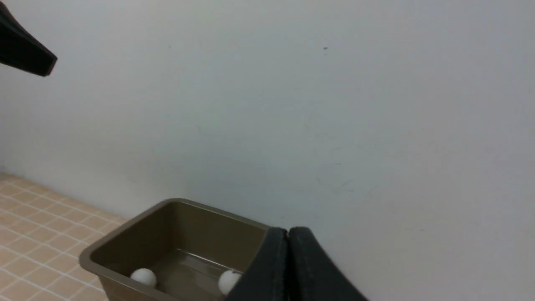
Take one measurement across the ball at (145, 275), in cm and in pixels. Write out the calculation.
Physical size ≈ 3.7 cm
Edges: (133, 271), (156, 280)
Size in the image = √((156 - 133)² + (280 - 271)²) = 25 px
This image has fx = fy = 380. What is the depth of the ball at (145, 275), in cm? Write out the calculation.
Depth = focal length · physical size / size in the image = 380 · 3.7 / 25 = 56.2 cm
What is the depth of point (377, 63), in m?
0.519
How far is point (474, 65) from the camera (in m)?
0.475
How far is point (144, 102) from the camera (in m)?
0.701
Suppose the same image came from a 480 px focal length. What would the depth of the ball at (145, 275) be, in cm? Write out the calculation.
Depth = focal length · physical size / size in the image = 480 · 3.7 / 25 = 71.0 cm
